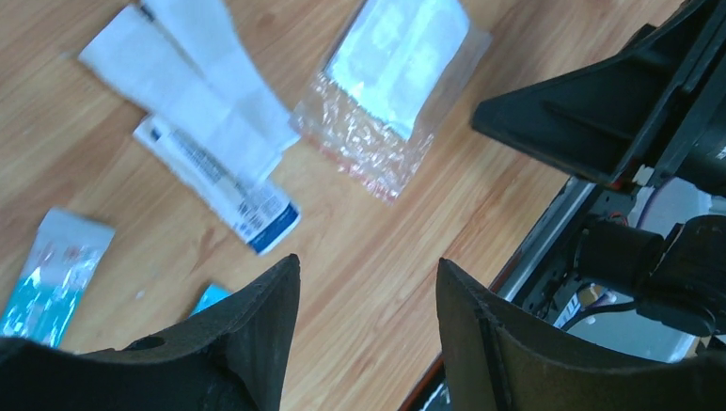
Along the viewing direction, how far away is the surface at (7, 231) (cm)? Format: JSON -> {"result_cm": 15.7}
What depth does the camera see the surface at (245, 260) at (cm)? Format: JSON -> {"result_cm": 21.4}
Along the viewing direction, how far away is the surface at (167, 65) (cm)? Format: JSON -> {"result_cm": 16.5}
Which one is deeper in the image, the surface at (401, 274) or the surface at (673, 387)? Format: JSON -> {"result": "surface at (401, 274)"}
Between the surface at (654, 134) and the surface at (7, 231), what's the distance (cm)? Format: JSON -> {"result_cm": 28.8}
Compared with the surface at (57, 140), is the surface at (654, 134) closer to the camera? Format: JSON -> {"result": false}
